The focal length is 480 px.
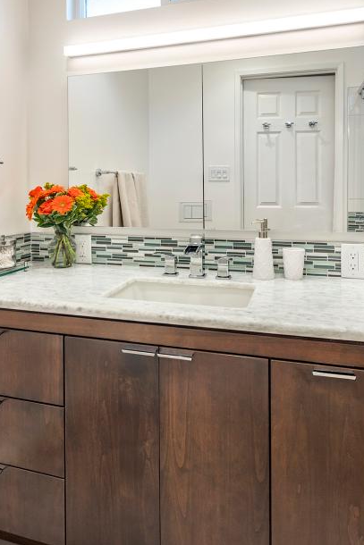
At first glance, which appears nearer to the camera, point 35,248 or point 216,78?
point 216,78

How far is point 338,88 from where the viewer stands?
1.82 metres

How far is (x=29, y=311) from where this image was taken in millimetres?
1573

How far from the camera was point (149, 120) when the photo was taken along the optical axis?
2.07 m

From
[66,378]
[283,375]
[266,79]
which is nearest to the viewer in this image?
[283,375]

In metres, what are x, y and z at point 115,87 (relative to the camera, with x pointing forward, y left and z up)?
(2.13, 0.29, 0.82)

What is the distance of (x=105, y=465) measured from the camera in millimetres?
1520

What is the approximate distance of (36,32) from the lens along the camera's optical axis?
2.27 meters

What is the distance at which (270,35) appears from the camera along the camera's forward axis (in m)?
1.91

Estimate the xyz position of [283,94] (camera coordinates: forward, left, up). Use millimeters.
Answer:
(1876, -400, 700)

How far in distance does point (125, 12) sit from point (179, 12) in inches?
10.1

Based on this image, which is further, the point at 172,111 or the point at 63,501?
the point at 172,111

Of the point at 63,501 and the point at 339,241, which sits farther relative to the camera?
the point at 339,241

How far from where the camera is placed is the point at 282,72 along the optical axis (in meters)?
1.87

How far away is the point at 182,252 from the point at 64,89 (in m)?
0.95

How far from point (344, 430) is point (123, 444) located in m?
0.66

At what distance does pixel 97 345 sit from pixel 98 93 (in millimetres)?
1232

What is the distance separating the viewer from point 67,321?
153 cm

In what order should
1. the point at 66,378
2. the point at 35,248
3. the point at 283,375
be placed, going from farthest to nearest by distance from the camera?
the point at 35,248, the point at 66,378, the point at 283,375

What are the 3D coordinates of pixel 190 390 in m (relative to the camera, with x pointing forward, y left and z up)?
(1.40, -0.02, -0.34)

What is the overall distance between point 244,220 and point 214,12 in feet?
2.86

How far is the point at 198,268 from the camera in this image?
1961mm

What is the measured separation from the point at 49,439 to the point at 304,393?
0.85 m
